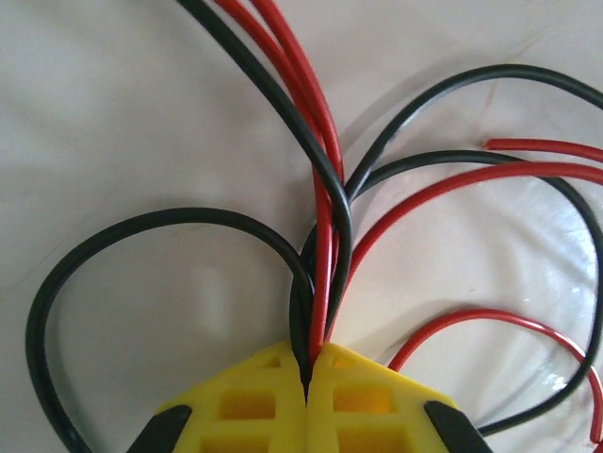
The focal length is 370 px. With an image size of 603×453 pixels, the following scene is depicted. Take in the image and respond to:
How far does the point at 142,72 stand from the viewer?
0.235ft

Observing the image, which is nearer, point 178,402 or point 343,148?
point 178,402

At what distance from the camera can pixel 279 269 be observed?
9.0 centimetres

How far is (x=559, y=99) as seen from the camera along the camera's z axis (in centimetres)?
10.3

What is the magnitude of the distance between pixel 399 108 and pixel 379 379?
62mm

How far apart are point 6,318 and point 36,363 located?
1.1 centimetres

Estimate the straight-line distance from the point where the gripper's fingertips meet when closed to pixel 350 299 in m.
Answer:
0.02

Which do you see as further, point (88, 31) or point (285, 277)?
point (285, 277)

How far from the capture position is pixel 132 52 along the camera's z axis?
7.0cm

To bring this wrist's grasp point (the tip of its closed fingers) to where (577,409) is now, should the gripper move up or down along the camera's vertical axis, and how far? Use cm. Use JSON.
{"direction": "down", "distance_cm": 3.6}

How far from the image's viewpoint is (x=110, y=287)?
8.0cm

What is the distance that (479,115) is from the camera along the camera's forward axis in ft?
0.32

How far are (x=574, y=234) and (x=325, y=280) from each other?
0.09 metres

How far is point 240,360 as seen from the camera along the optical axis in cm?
9.3

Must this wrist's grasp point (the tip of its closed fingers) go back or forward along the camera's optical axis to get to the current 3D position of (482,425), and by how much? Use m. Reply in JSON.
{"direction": "forward", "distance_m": 0.034}

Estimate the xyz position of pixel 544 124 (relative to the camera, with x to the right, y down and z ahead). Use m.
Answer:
(0.068, -0.029, 0.104)

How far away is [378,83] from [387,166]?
0.02m

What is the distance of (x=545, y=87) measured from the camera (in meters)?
0.10

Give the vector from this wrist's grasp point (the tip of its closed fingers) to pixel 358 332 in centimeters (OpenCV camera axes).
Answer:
(1.4, -0.6, 0.9)

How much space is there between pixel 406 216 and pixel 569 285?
71 mm

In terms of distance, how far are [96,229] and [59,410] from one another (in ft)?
0.14

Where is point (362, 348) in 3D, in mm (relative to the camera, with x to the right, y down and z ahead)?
(17, 34, 104)

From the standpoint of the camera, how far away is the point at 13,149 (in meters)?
0.07

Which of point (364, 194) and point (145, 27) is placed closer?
point (145, 27)

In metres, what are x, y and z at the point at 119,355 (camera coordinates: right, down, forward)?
(-0.042, 0.029, 0.084)
